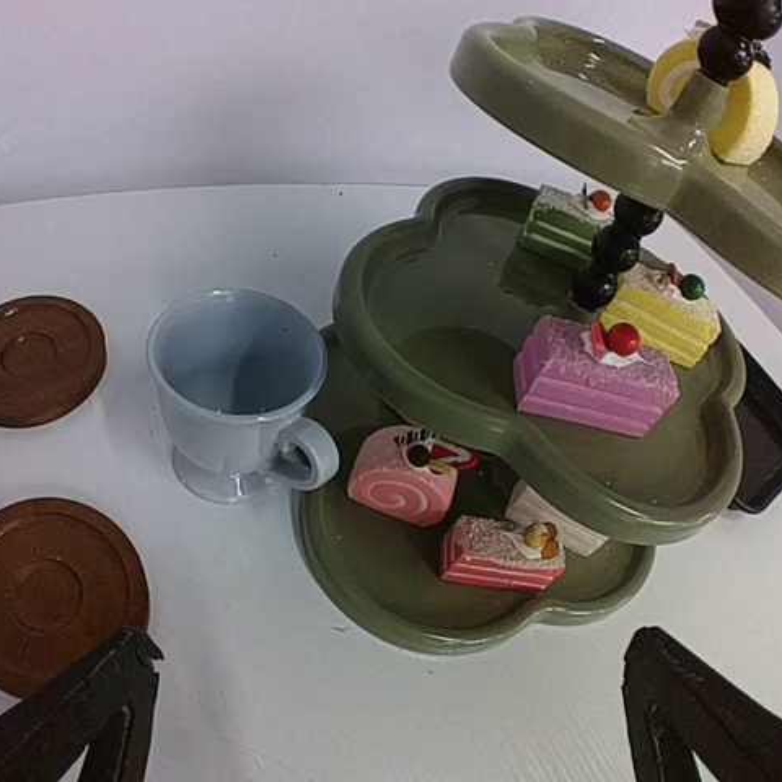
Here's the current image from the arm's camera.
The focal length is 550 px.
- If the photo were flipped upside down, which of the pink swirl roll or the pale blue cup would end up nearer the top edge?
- The pink swirl roll
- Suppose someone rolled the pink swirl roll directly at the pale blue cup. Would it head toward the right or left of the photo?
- Left
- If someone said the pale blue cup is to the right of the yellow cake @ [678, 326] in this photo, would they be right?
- No
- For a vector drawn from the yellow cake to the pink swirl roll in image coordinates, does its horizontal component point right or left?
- Left
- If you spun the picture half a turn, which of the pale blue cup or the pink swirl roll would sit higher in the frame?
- The pink swirl roll
